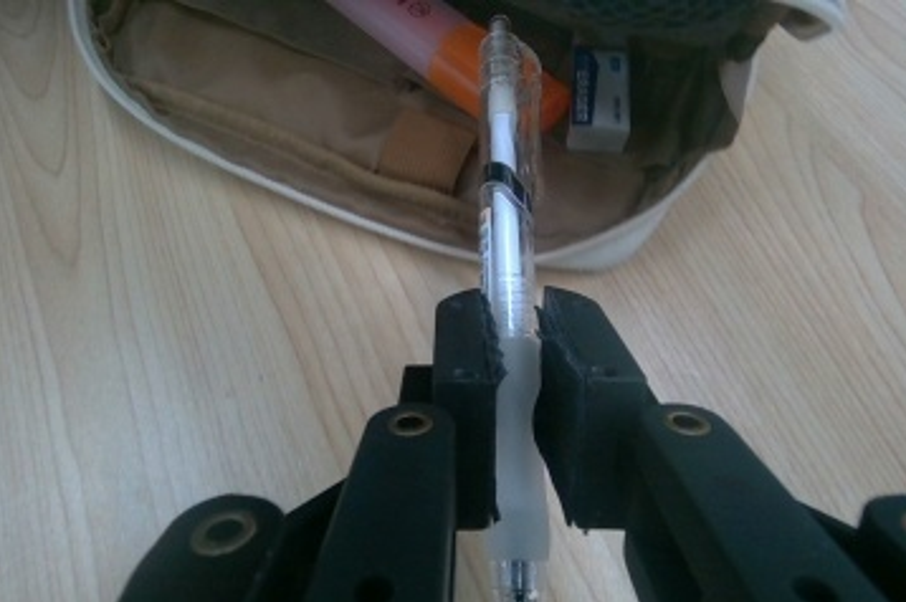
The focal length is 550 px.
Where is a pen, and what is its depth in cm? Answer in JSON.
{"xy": [515, 537], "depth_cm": 8.4}
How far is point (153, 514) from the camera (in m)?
0.145
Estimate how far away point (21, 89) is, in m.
0.210
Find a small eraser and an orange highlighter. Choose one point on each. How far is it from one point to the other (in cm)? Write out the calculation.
Small eraser: at (598, 132), depth ≈ 17.1 cm
Orange highlighter: at (423, 31), depth ≈ 16.9 cm
Gap across the image ≈ 6.2 cm
Depth gap = 17.1 − 16.9 = 0.2 cm
Total distance = √(gap across the image² + depth gap²) = √(6.2² + 0.2²) = 6.2 cm
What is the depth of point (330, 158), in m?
0.184
